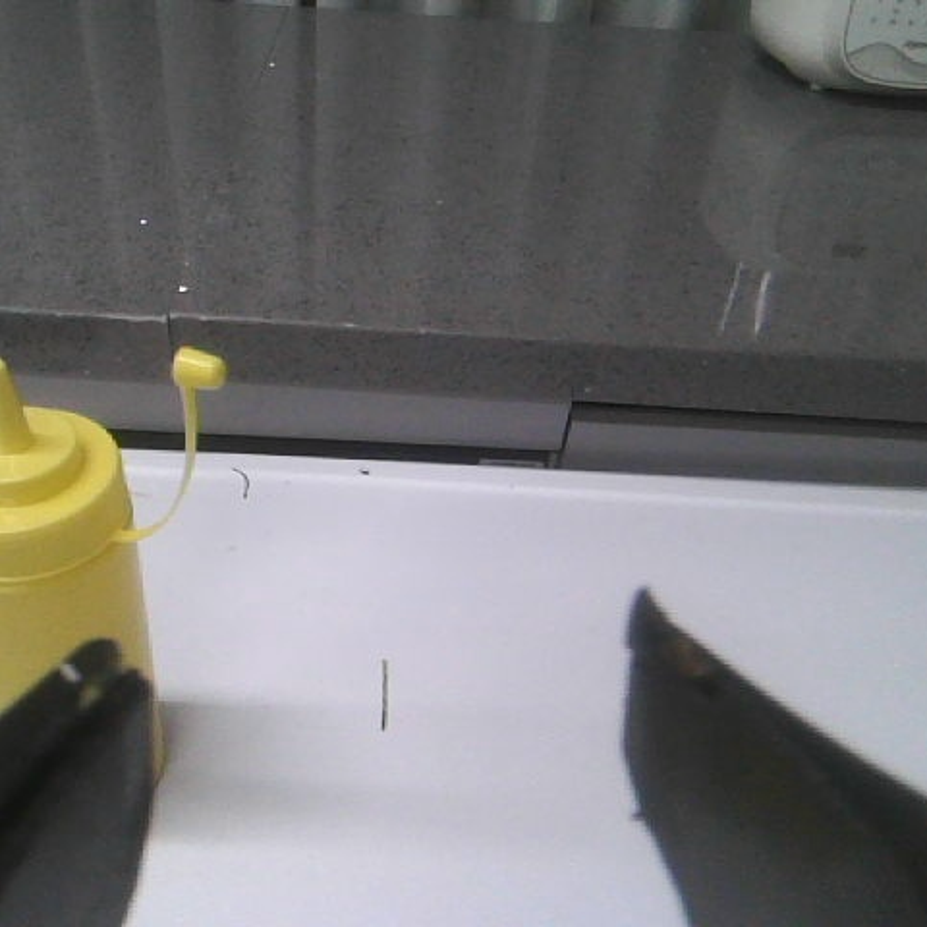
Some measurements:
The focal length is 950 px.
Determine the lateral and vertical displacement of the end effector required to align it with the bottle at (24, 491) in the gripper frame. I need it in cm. 10.3 cm left; 4.0 cm down
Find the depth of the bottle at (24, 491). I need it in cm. 27.8 cm
